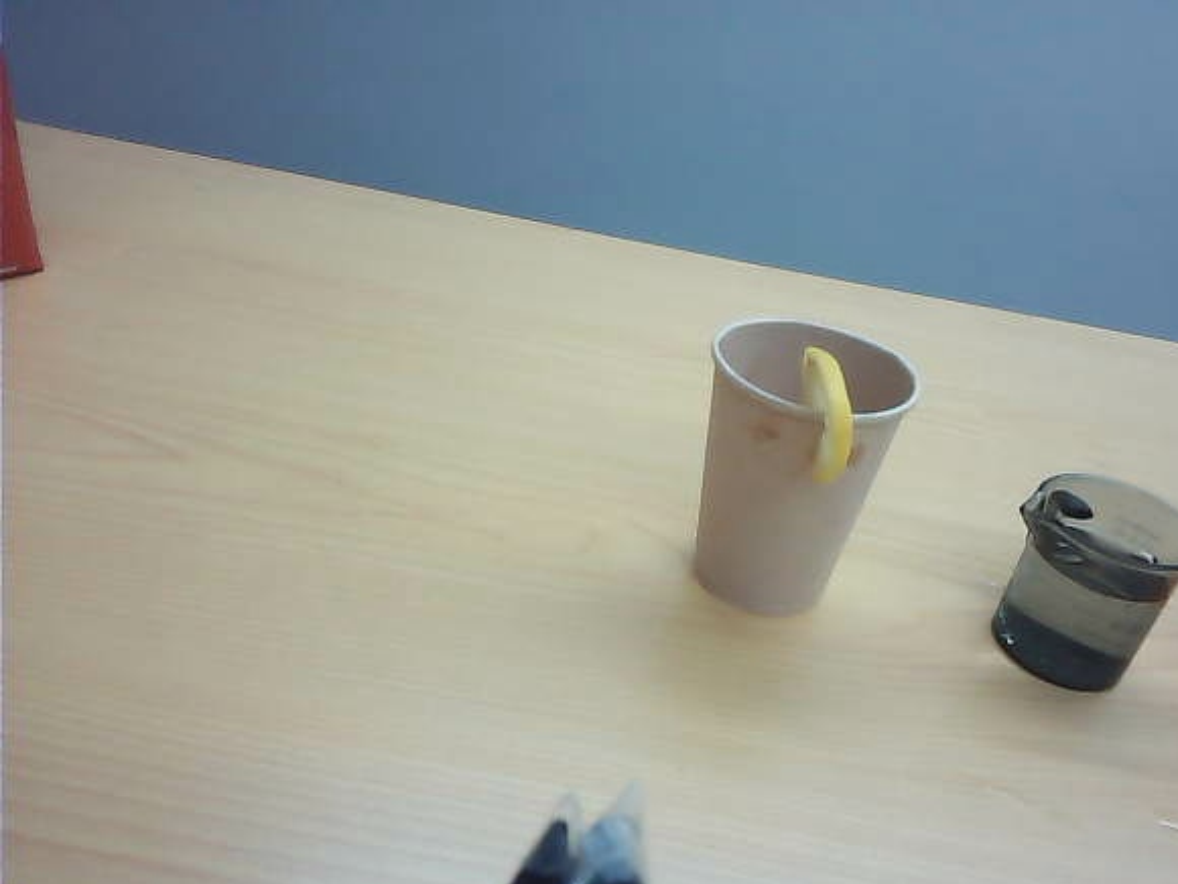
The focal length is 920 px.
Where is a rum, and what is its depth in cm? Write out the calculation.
Location: (1073, 620)
Edges: (1018, 663), (1146, 490)
Apparent span = √((1146 − 1018)² + (663 − 490)²) = 215 px
Actual span ≈ 8.3 cm
Distance from the camera = focal length × actual span / apparent span = 920 × 8.3 / 215 = 35.5 cm
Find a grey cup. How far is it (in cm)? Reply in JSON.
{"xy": [1099, 582], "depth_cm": 31.8}
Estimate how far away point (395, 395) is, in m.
0.441
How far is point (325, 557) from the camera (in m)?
0.336
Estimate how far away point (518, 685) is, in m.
0.299
